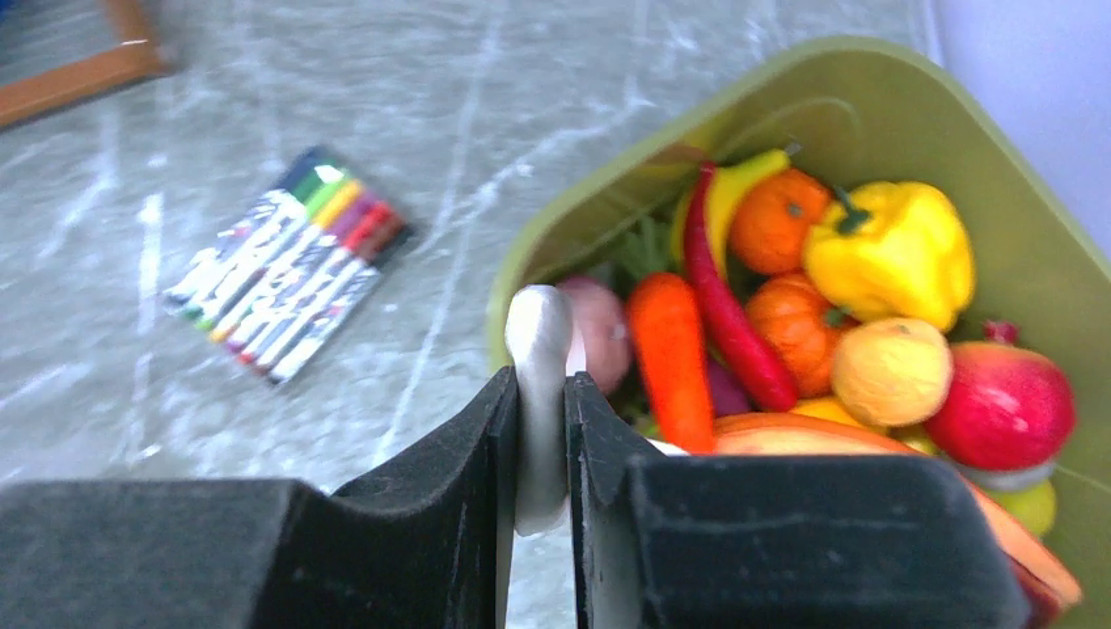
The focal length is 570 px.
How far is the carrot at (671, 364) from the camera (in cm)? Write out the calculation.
Actual size ≈ 3.6 cm
Edge pixels: (640, 372), (705, 357)
Size in pixels = √((705 − 640)² + (372 − 357)²) = 67 px
Depth = focal length × actual size ÷ size in pixels = 570 × 3.6 ÷ 67 = 30.6 cm
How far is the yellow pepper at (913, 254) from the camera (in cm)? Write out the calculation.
Actual size ≈ 9.0 cm
Edge pixels: (807, 241), (972, 262)
Size in pixels = √((972 − 807)² + (262 − 241)²) = 166 px
Depth = focal length × actual size ÷ size in pixels = 570 × 9.0 ÷ 166 = 30.9 cm
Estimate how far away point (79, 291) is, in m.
0.38
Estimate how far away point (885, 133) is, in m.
0.32
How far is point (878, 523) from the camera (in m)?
0.03
